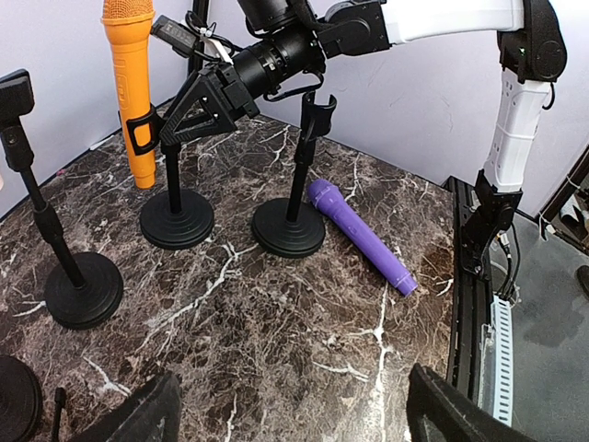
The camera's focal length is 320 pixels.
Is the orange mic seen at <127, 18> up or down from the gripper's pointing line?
up
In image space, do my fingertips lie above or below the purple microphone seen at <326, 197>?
below
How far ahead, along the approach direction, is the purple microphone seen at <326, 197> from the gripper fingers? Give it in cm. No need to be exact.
40 centimeters
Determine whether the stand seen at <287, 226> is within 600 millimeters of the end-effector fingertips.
yes
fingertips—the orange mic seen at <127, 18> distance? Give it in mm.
282 millimeters
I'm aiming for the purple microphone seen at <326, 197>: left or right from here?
right
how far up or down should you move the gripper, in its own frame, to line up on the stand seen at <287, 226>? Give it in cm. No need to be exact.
down: 10 centimeters
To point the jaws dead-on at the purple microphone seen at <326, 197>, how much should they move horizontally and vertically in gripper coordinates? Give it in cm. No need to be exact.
right: 6 centimeters, down: 8 centimeters
